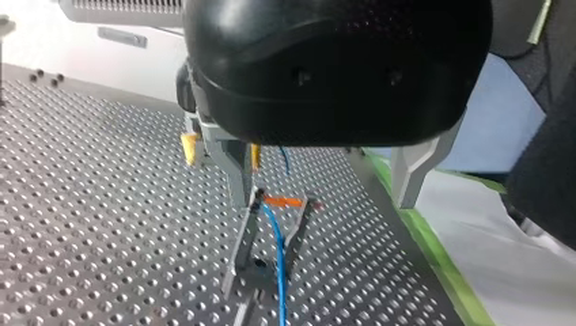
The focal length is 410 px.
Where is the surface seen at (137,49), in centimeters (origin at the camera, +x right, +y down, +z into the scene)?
(-27.3, -22.3, 73.2)

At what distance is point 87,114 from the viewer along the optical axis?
58.2cm

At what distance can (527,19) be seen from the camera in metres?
1.04

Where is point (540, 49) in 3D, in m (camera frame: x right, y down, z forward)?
(0.619, -0.316, 1.036)

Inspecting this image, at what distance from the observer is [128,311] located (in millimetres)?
312

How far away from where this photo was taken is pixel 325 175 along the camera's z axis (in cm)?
63.9

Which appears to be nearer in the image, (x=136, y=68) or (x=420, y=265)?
(x=420, y=265)

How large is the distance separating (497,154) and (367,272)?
0.61m

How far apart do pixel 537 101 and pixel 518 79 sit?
0.09 metres

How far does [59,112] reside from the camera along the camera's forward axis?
56.0cm

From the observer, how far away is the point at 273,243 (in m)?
0.44

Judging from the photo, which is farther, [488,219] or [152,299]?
[488,219]

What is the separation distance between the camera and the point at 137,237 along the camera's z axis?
391mm

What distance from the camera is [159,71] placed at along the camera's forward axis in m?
0.74

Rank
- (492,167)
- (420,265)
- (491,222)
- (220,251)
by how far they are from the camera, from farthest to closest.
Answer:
(492,167)
(491,222)
(420,265)
(220,251)

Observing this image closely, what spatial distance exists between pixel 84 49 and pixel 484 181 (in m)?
0.81

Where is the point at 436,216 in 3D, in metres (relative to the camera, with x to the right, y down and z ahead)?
(0.222, 0.063, 0.636)

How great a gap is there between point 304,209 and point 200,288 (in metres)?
0.20

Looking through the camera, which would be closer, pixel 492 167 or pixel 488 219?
pixel 488 219

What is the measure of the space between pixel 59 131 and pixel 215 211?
0.762ft

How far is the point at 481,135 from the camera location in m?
0.93

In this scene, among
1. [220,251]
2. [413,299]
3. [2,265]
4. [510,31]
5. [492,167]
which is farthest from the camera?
[510,31]

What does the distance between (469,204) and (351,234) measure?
32.5 centimetres
